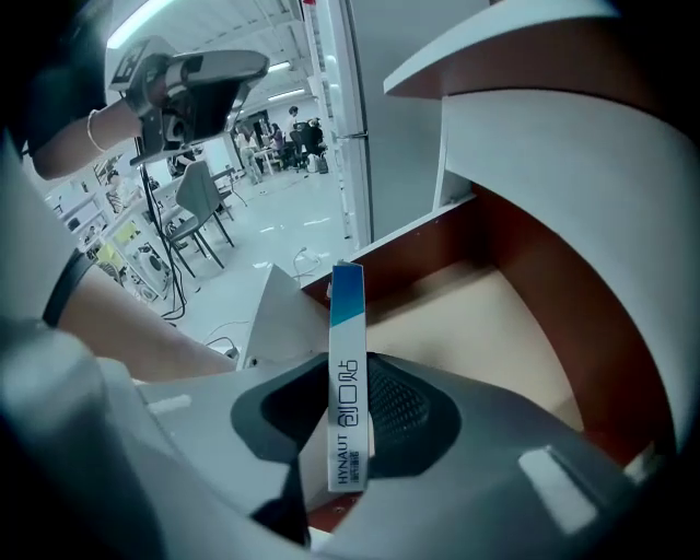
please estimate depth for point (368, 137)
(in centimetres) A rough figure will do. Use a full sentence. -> The camera is separated from point (368, 137) by 39 centimetres.
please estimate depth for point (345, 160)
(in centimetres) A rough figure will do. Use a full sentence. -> The camera is separated from point (345, 160) by 51 centimetres.
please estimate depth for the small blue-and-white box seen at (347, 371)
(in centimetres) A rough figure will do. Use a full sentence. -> The camera is separated from the small blue-and-white box seen at (347, 371) by 9 centimetres.
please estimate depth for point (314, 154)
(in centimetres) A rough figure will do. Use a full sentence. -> The camera is separated from point (314, 154) by 316 centimetres.
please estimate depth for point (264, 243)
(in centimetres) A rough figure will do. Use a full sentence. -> The camera is separated from point (264, 243) by 153 centimetres.
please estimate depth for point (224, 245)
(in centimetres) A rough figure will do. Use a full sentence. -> The camera is separated from point (224, 245) by 166 centimetres.
